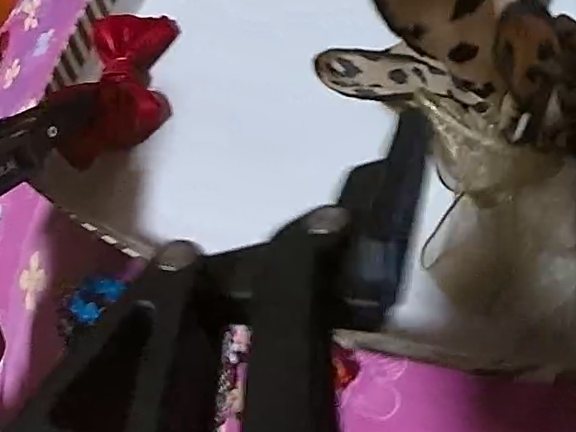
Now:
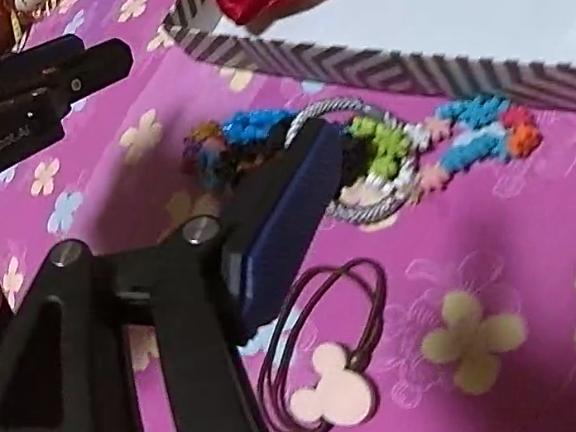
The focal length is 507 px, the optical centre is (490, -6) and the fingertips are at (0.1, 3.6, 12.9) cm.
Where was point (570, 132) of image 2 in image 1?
[388, 367]
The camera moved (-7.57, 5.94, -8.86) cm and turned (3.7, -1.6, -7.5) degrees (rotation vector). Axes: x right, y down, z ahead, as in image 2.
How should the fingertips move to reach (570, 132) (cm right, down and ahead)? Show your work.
Match in image 1: (388, 367)
Lens distortion: too large to triangulate
Depth ≈ 20.5 cm
Right of the camera ≈ 3.4 cm
Down from the camera ≈ 5.8 cm
From the fingertips = (right, down, depth) - fingertips = (3.4, 5.8, 20.5) - (0.1, 3.6, 12.9) = (3.3, 2.2, 7.6) cm
Would closing now pinch that exact spot? no
